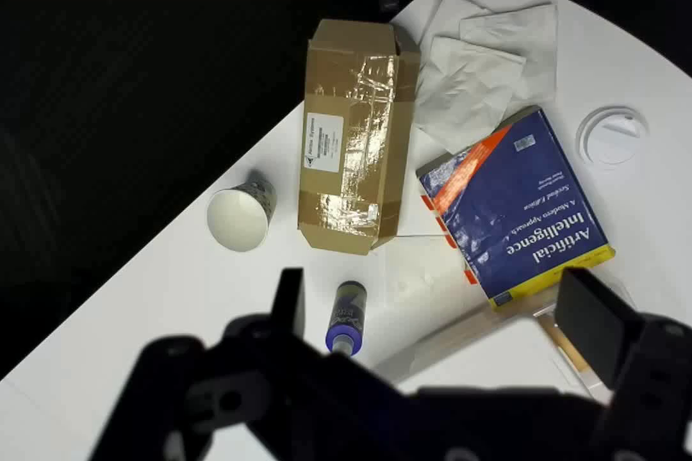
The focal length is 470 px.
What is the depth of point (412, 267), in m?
0.752
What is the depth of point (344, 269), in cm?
76.8
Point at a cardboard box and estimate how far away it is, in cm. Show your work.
Pixel: (347, 137)
Edges: (302, 131), (408, 143)
Apparent size = √((408 - 302)² + (143 - 131)²) = 107 px
Real size ≈ 14.7 cm
Distance from the camera = focal length · real size / apparent size = 470 · 14.7 / 107 = 64.6 cm
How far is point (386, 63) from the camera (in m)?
0.586
